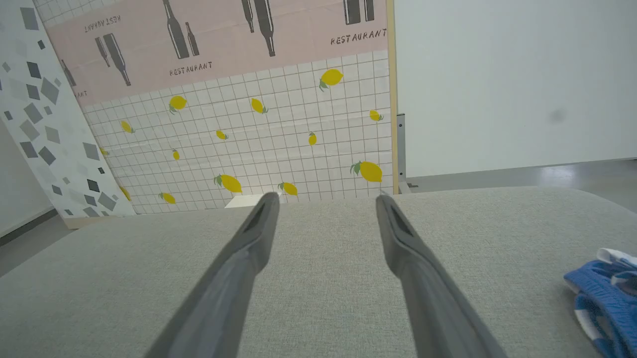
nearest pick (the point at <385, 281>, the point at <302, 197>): the point at <385, 281>
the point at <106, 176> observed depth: 1.117 m
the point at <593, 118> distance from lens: 0.898 m
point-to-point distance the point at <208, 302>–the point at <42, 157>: 1.693 m
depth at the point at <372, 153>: 0.896 m
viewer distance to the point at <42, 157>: 1.126 m
